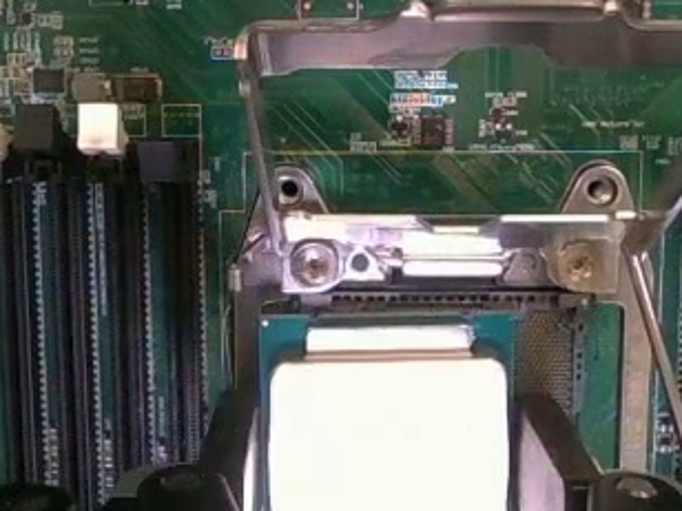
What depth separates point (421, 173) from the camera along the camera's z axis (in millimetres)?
156

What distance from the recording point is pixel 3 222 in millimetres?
154

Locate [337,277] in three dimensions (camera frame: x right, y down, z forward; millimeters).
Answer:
(-1, 4, 154)

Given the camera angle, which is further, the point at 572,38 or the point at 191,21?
the point at 191,21

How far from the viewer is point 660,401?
162mm

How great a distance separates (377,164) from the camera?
6.14 inches

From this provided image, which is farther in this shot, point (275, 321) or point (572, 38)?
point (275, 321)

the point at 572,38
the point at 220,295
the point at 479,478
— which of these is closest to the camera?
the point at 572,38

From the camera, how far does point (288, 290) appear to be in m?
0.154

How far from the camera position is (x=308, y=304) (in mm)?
155

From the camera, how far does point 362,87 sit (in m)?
0.153

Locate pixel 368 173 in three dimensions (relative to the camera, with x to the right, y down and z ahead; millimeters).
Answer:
(5, -15, 156)

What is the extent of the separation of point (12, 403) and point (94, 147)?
56mm

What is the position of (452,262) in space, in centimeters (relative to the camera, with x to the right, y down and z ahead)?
(1.9, 0.1, 15.3)

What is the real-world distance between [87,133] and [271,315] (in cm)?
4.5

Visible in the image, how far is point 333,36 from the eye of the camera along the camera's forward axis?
0.312 ft

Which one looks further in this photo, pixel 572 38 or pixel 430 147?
pixel 430 147

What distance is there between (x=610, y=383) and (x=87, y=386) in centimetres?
9.5

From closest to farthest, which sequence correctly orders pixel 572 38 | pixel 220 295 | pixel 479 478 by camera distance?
1. pixel 572 38
2. pixel 479 478
3. pixel 220 295

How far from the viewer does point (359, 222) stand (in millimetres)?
152

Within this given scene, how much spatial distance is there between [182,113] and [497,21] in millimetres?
79

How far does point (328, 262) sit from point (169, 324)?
0.106 feet

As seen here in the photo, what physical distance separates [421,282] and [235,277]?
0.033 meters
